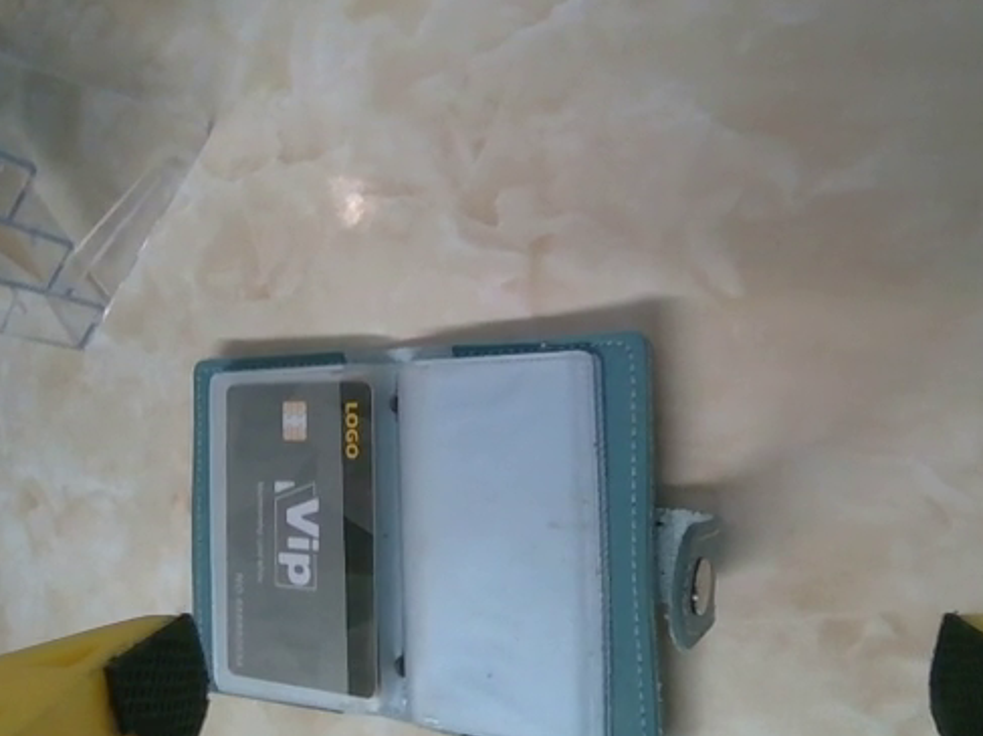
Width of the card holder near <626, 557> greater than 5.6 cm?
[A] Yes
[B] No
[A]
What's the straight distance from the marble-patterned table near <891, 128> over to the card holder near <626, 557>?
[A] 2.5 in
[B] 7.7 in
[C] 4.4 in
[C]
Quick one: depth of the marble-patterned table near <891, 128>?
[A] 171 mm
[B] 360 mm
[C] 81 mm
[A]
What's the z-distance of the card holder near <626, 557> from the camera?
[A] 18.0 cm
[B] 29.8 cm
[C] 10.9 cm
[A]
